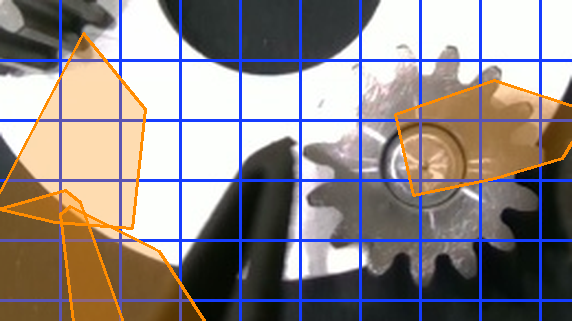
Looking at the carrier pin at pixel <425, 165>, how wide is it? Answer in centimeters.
1.5 centimeters

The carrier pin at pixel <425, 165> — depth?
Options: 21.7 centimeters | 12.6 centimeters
12.6 centimeters

